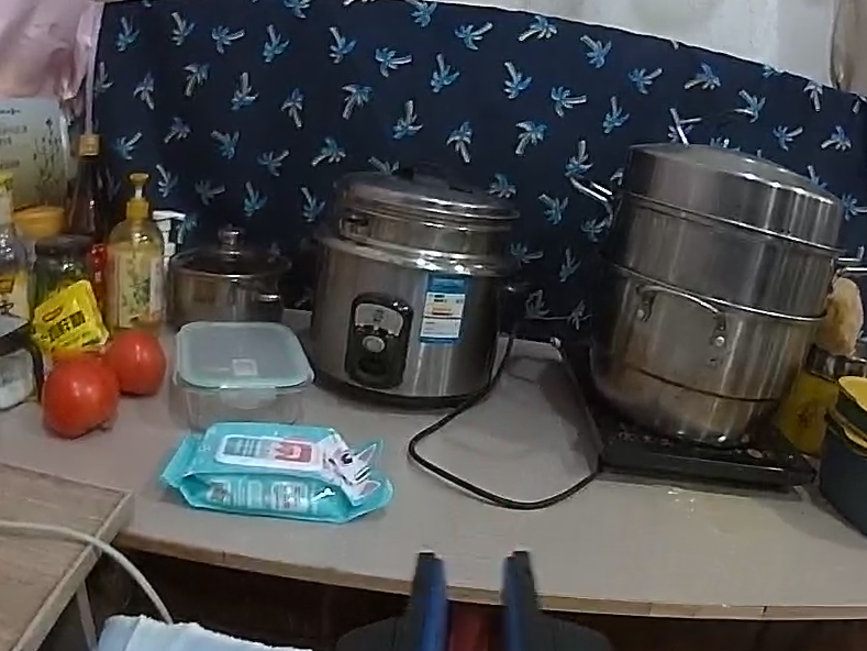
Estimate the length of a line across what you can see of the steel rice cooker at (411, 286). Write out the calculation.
Actual span ≈ 22.5 cm
Edge pixels: (318, 268), (504, 305)
Apparent span = √((504 − 318)² + (305 − 268)²) = 190 px
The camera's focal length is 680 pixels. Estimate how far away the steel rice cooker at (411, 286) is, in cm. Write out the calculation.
Distance = focal length × actual span ÷ apparent span = 680 × 22.5 ÷ 190 = 80.5 cm
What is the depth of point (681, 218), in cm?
66.6
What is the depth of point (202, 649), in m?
0.42
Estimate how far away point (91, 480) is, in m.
0.54
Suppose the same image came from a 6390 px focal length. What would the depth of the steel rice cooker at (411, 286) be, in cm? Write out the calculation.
Distance = focal length × actual span ÷ apparent span = 6390 × 22.5 ÷ 190 = 756.7 cm
